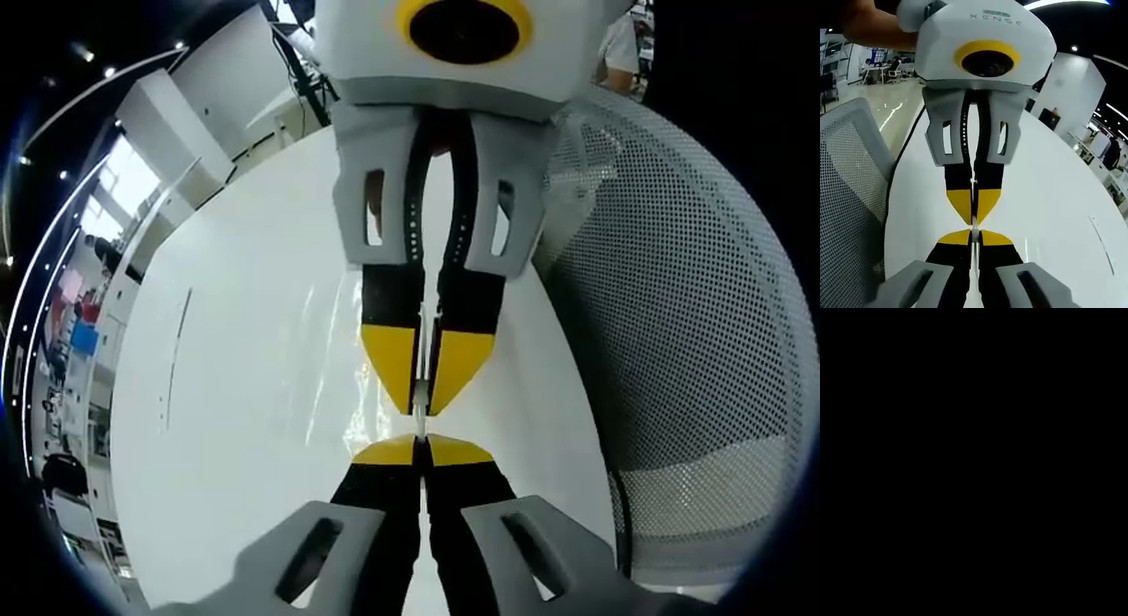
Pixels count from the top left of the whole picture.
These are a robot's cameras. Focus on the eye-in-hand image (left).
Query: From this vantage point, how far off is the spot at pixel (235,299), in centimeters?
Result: 35.0
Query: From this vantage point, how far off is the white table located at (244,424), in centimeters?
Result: 24.6
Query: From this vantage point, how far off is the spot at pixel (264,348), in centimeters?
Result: 28.6
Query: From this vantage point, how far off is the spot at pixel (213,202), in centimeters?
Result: 65.3
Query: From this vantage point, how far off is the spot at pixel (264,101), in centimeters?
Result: 272.7
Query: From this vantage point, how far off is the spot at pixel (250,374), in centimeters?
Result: 27.5
